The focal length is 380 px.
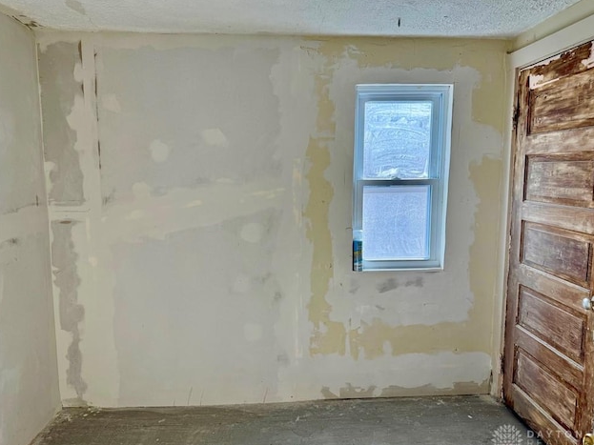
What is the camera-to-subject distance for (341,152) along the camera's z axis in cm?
240

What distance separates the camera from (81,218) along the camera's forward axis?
238cm

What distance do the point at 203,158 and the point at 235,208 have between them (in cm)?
36

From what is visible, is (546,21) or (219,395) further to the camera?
(219,395)

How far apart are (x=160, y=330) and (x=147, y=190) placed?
91cm

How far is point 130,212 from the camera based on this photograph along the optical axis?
7.85 ft

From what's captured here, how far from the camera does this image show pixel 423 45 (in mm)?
2360

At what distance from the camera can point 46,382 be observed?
2.35m

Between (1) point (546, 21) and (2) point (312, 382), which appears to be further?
(2) point (312, 382)

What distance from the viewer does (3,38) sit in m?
1.99

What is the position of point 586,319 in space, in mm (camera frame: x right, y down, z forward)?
(1383, 464, 1822)

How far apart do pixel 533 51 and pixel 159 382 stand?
3.03m

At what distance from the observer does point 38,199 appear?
2.27 metres

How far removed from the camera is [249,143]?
7.79 ft

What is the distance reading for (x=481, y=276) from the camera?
2.55 meters

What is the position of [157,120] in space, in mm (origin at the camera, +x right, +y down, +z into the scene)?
(-843, -618, 2332)

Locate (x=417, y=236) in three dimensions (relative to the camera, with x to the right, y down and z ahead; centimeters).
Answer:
(81, 10, 257)

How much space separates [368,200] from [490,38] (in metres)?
1.23

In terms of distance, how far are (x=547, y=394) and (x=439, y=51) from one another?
208 centimetres
